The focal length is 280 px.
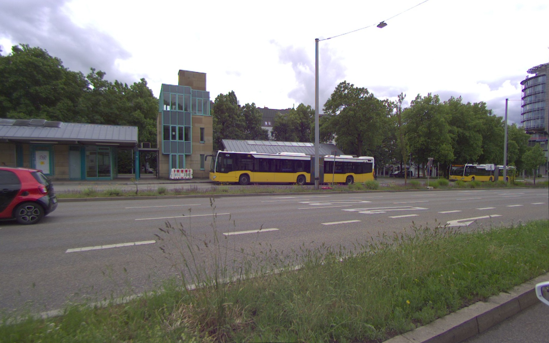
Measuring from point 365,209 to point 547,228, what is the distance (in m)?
5.37

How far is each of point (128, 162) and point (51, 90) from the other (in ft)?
41.6

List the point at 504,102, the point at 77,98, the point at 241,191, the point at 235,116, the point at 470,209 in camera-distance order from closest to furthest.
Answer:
the point at 470,209
the point at 241,191
the point at 504,102
the point at 77,98
the point at 235,116

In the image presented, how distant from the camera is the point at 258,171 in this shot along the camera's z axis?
2609 cm

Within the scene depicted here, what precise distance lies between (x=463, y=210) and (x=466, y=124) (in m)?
52.1

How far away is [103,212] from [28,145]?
18600 mm

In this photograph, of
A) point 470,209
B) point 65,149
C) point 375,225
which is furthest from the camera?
point 65,149

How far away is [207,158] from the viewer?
2917cm

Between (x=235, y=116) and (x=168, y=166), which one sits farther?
(x=235, y=116)

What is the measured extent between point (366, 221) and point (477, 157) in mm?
66085

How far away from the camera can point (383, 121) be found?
41930 millimetres

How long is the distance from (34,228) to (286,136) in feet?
172

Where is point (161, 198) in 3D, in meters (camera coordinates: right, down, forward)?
(-5.66, 1.19, 13.82)

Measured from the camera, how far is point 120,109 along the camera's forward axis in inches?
1768

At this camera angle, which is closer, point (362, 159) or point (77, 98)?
point (362, 159)

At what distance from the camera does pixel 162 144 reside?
87.4ft

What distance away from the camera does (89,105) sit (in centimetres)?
4012

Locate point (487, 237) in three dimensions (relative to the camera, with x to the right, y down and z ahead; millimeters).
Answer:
(4022, 1181, 5372)

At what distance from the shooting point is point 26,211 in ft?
24.7

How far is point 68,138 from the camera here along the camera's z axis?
21202 mm

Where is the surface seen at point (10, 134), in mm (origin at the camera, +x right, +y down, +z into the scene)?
(-20399, -2892, 21553)

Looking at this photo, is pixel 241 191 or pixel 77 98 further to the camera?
pixel 77 98

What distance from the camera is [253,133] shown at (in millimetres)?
60543
